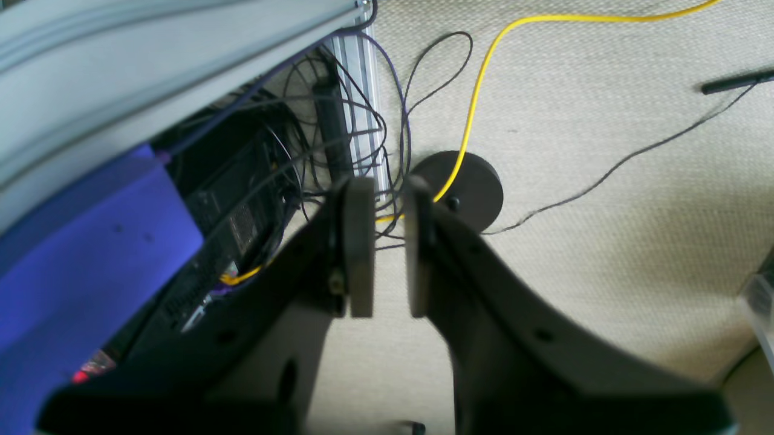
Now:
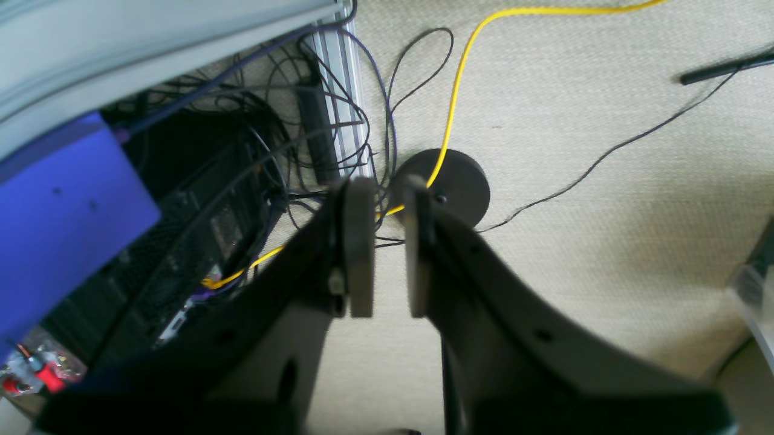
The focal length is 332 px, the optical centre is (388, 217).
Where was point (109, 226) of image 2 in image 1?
[161, 255]
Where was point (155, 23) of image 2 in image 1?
[196, 51]
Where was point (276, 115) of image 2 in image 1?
[292, 113]
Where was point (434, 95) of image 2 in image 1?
[451, 98]
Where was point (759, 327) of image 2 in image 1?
[766, 336]
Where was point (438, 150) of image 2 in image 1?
[454, 152]
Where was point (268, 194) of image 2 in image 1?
[283, 192]
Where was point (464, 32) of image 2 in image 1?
[484, 37]
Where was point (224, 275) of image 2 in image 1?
[240, 272]
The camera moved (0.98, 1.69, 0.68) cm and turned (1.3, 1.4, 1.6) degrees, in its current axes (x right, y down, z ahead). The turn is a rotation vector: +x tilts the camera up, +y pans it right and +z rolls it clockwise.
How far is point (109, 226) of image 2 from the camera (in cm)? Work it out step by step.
Match in image 1: (161, 255)
Lens distortion: small
With the camera's turn undone = (161, 255) rotated by (-1.3, -1.4, -1.6) degrees = (149, 270)
Parallax in y = 270 - 226 = 44 px
Pixels from centre = 270 - 217 = 53 px
Depth = (focal length × move down - pixels from centre × move ahead) / parallax = (332 × 1.69 - 53 × 0.68) / 44 = (561.08 - 36.04) / 44 = 525.04 / 44 = 11.9 cm
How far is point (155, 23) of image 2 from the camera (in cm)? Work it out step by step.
Match in image 1: (196, 51)
Lens distortion: small
With the camera's turn undone = (196, 51) rotated by (-1.3, -1.4, -1.6) degrees = (183, 63)
Parallax in y = 63 - 23 = 40 px
Pixels from centre = 63 - 217 = -154 px
Depth = (focal length × move down - pixels from centre × move ahead) / parallax = (332 × 1.69 - (-154) × 0.68) / 40 = (561.08 - (-104.72)) / 40 = 665.8 / 40 = 16.6 cm
